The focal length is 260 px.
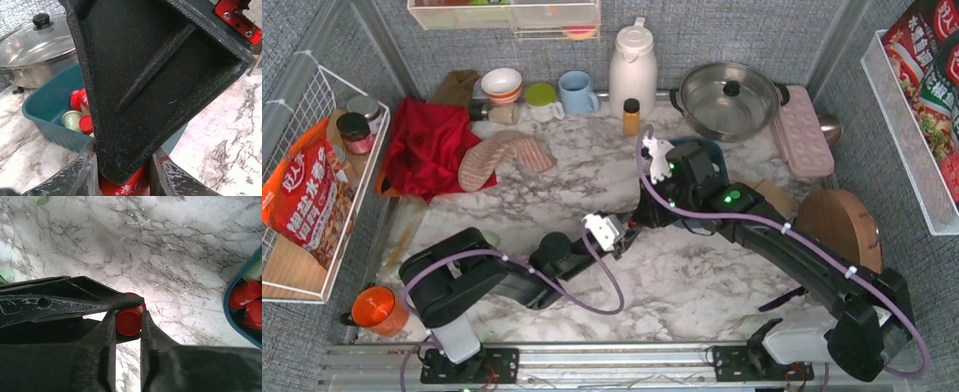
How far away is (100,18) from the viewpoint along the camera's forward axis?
95 millimetres

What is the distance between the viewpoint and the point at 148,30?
91 millimetres

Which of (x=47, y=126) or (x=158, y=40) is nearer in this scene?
(x=158, y=40)

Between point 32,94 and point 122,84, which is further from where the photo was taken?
point 32,94

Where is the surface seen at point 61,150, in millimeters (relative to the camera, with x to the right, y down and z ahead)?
(-106, 81, 393)

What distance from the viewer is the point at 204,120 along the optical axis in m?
0.387

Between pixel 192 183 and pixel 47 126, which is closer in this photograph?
pixel 192 183

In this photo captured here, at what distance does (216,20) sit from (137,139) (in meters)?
0.053

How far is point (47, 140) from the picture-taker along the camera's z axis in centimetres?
41.5

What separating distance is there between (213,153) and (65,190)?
0.290 m

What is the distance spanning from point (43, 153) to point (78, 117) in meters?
0.078

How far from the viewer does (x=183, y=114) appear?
0.095m

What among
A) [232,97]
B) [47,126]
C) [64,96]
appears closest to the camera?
[47,126]

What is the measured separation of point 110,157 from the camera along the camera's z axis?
11.4cm

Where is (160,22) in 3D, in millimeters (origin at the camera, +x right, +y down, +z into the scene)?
(10, -25, 89)

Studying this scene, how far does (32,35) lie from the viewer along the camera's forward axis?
1.982ft

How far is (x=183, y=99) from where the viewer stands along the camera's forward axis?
0.094 meters

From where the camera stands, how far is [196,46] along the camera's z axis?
0.087 meters

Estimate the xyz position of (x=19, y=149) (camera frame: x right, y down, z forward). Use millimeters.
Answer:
(-180, 83, 413)

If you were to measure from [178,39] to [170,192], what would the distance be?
1.91 inches

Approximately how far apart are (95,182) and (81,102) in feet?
1.032

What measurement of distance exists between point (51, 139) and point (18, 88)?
0.705ft

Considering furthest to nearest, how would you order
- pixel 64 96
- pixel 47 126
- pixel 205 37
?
pixel 64 96 → pixel 47 126 → pixel 205 37
